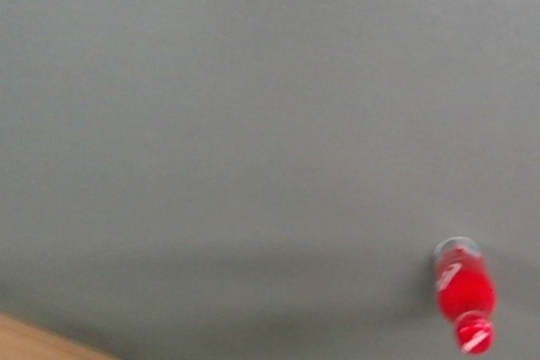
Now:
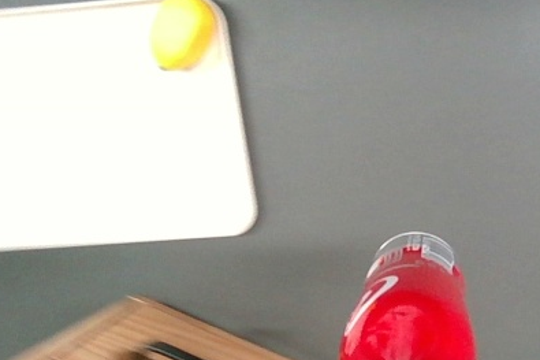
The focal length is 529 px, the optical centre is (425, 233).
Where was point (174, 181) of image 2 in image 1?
out of view
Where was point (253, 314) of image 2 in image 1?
out of view
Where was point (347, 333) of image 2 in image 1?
moved
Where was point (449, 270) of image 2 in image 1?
moved
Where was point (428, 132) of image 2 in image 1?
[136, 49]
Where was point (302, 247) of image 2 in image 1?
[0, 182]
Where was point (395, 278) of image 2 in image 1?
moved
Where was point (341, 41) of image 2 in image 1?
out of view
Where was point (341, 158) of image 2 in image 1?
[35, 76]
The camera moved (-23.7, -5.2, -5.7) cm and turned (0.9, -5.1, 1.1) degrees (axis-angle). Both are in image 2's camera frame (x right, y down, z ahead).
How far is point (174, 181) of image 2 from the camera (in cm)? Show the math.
Same point in image 1: out of view, so can't triangulate
Depth ≈ 60.6 cm
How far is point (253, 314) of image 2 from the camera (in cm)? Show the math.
Same point in image 1: out of view, so can't triangulate
Depth ≈ 64.4 cm
